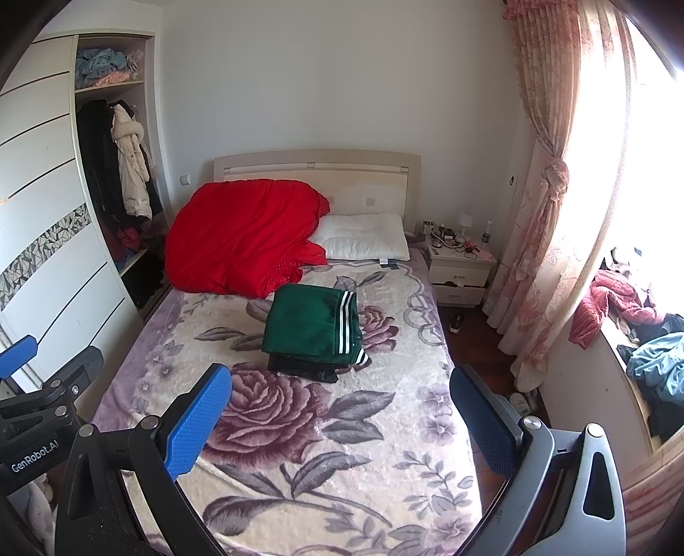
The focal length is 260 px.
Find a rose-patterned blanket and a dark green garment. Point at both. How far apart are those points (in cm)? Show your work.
Rose-patterned blanket: pixel (359, 466), depth ≈ 56.2 cm
Dark green garment: pixel (312, 323), depth ≈ 77.2 cm
Gap in the image plane ≈ 37.3 cm
Depth gap = 77.2 - 56.2 = 21.0 cm
Total distance = sqrt(gap in the image plane^2 + depth gap^2) = sqrt(37.3^2 + 21.0^2) = 42.8 cm
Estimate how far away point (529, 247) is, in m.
1.028
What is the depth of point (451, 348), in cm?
138.5
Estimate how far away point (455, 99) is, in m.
1.100
